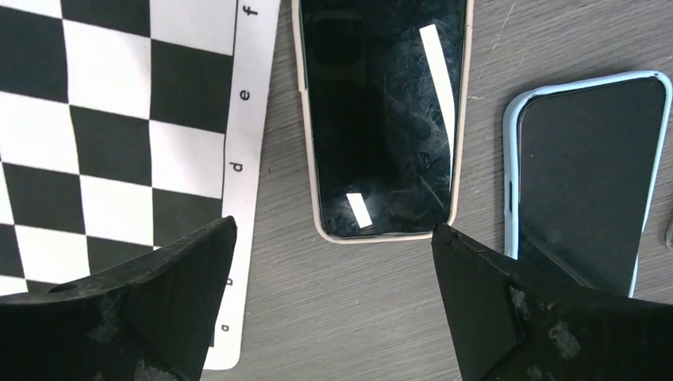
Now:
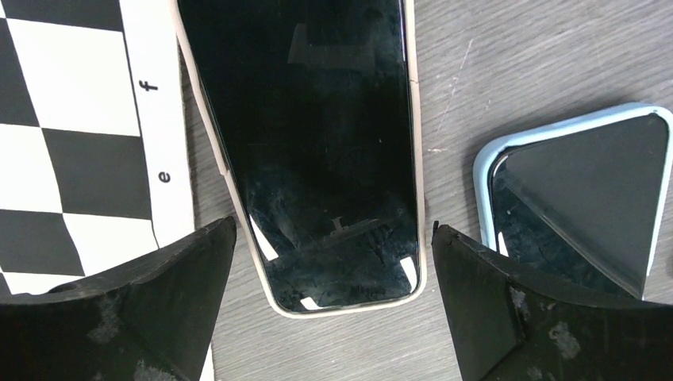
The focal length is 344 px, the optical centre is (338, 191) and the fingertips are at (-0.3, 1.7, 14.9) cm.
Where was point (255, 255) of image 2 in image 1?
[313, 178]
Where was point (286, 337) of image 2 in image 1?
[318, 271]
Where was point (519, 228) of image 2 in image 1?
[539, 172]
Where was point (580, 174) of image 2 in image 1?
[592, 126]
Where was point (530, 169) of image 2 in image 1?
[552, 116]
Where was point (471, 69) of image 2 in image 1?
[511, 29]
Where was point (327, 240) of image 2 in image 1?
[376, 166]
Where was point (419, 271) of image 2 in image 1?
[450, 206]
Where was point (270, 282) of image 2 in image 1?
[320, 205]
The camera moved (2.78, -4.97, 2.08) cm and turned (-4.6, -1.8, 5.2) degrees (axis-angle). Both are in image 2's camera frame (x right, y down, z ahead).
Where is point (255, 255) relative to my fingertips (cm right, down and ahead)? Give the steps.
Same point in image 1: (313, 178)
Lens distortion: small
Without the rotation = (313, 178) rotated by (4.6, 1.8, -5.2) degrees = (321, 152)
Parallax in y = 152 - 255 = -103 px
Pixels from centre = 152 - 191 = -39 px
Depth = (focal length × move down - pixels from centre × move ahead) / parallax = (344 × (-4.97) - (-39) × 2.08) / (-103) = (-1709.68 - (-81.12)) / (-103) = -1628.56 / (-103) = 15.8 cm
Right of the camera = (x - centre x) × depth / focal length = (255 - 338) × 15.8 / 344 = -3.8 cm
Down from the camera = (y - centre y) × depth / focal length = (255 - 191) × 15.8 / 344 = 2.9 cm
Offset = (right, down, depth) - fingertips = (-3.8, 2.9, 15.8) - (-0.3, 1.7, 14.9) = (-3.5, 1.2, 0.9) cm
Would closing now pinch that exact spot? maybe
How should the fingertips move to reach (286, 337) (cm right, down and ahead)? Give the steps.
Same point in image 1: (318, 271)
Lens distortion: small
Without the rotation = (318, 271) rotated by (4.6, 1.8, -5.2) degrees = (335, 243)
Parallax in y = 243 - 337 = -94 px
Pixels from centre = 243 - 191 = 52 px
Depth = (focal length × move down - pixels from centre × move ahead) / parallax = (344 × (-4.97) - 52 × 2.08) / (-94) = (-1709.68 - 108.16) / (-94) = -1817.84 / (-94) = 19.3 cm
Right of the camera = (x - centre x) × depth / focal length = (286 - 338) × 19.3 / 344 = -2.9 cm
Down from the camera = (y - centre y) × depth / focal length = (337 - 191) × 19.3 / 344 = 8.2 cm
Offset = (right, down, depth) - fingertips = (-2.9, 8.2, 19.3) - (-0.3, 1.7, 14.9) = (-2.6, 6.5, 4.4) cm
Would closing now pinch that exact spot? no
